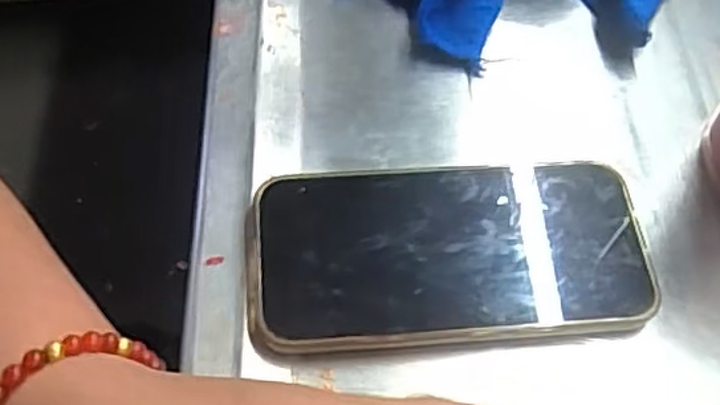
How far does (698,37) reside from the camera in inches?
15.83

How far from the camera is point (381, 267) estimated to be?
1.032 ft

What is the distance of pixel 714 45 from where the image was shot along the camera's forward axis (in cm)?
39.8

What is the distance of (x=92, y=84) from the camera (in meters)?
1.227

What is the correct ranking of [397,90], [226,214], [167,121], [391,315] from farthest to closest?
[167,121] > [397,90] > [226,214] > [391,315]

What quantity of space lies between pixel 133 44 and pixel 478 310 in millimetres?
1046

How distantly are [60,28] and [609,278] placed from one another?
3.579 ft

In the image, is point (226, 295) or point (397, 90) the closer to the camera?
point (226, 295)

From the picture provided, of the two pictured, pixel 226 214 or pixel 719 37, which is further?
pixel 719 37

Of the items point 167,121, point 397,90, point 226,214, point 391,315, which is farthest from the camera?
point 167,121

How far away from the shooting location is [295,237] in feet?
1.052

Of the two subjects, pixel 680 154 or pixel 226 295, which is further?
pixel 680 154

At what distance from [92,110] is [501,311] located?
3.455 feet

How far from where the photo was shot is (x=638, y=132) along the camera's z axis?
1.216 ft

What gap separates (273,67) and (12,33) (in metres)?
0.955

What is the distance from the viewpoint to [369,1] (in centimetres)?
41.0

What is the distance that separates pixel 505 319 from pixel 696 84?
0.562 ft

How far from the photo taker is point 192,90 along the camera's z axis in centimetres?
124.2

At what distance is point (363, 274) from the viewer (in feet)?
1.025

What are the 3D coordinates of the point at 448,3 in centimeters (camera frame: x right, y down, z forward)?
(4.4, -9.8, 38.5)

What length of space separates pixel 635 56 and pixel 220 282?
233 millimetres

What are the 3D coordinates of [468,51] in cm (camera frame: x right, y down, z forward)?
(5.4, -7.5, 39.1)

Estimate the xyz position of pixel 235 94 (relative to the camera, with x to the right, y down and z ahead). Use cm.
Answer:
(-5.9, -5.1, 37.0)
